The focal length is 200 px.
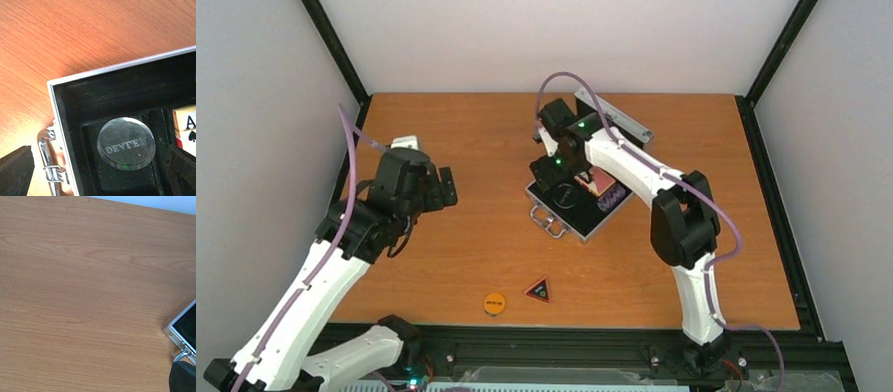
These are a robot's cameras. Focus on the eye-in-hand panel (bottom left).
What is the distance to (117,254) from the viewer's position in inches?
19.10

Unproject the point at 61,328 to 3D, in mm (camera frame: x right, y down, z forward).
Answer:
(-71, 67, 376)

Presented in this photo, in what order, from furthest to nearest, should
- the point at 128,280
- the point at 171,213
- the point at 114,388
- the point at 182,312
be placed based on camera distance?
the point at 171,213 → the point at 128,280 → the point at 182,312 → the point at 114,388

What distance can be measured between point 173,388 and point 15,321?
334 mm

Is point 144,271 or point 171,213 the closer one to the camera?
point 144,271

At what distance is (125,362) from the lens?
368 millimetres

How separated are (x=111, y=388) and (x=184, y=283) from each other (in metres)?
0.294

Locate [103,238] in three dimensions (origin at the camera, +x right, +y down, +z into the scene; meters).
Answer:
(0.013, -0.140, 0.503)

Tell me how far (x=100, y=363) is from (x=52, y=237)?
0.315 m

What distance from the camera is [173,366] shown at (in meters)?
0.094

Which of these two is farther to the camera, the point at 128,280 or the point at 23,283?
the point at 128,280

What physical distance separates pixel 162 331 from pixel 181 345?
0.142 ft

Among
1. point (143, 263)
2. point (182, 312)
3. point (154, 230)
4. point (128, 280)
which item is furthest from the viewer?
point (154, 230)

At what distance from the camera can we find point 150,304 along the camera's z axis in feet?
1.430

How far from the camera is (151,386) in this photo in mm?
356

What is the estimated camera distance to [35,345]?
0.352 meters

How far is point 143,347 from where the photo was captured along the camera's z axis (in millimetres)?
387

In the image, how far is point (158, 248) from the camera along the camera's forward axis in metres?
0.516

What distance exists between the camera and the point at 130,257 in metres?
0.488

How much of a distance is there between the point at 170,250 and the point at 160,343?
0.813 ft

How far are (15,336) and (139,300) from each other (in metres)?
0.263

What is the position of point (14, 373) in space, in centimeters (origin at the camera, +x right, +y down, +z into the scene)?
(-14.4, 13.9, 32.2)

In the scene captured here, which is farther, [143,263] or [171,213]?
[171,213]
